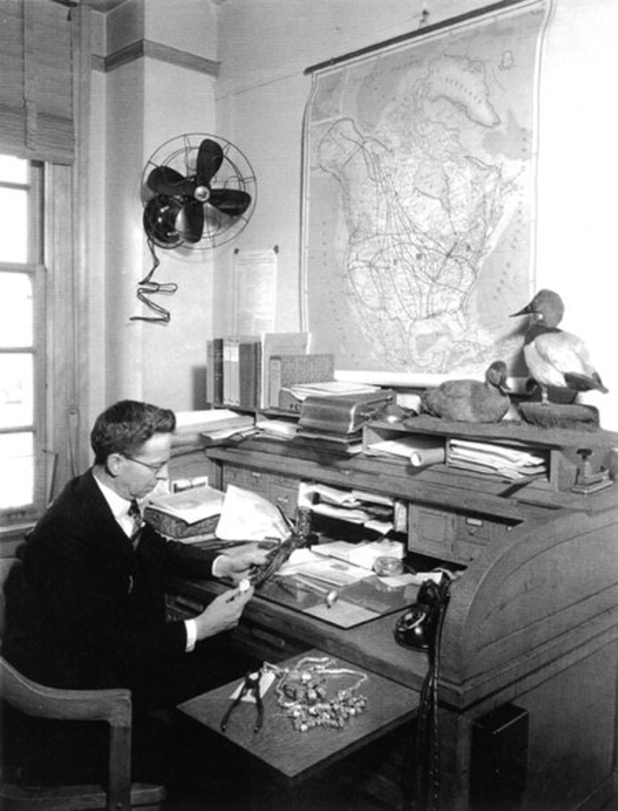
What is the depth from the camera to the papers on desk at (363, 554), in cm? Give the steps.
Edge pixels: (311, 550), (404, 546)
Physical size across the line of sight ≈ 31.1 cm
Size in the image = sqrt((404 - 311)^2 + (550 - 546)^2) = 93 px
Focal length ≈ 770 px
Depth = focal length * physical size / size in the image = 770 * 31.1 / 93 = 257.5 cm
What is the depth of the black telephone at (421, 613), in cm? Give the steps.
Edge pixels: (444, 571), (415, 650)
Physical size across the line of sight ≈ 20.9 cm
Size in the image = sqrt((444 - 415)^2 + (650 - 571)^2) = 84 px
Depth = focal length * physical size / size in the image = 770 * 20.9 / 84 = 191.6 cm
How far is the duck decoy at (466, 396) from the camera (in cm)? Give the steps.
Edge pixels: (421, 410), (506, 375)
Physical size across the line of sight ≈ 28.8 cm
Size in the image = sqrt((506 - 421)^2 + (410 - 375)^2) = 92 px
Depth = focal length * physical size / size in the image = 770 * 28.8 / 92 = 241.0 cm
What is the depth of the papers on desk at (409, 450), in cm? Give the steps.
Edge pixels: (366, 447), (445, 456)
Physical size across the line of sight ≈ 26.5 cm
Size in the image = sqrt((445 - 366)^2 + (456 - 447)^2) = 80 px
Depth = focal length * physical size / size in the image = 770 * 26.5 / 80 = 255.1 cm
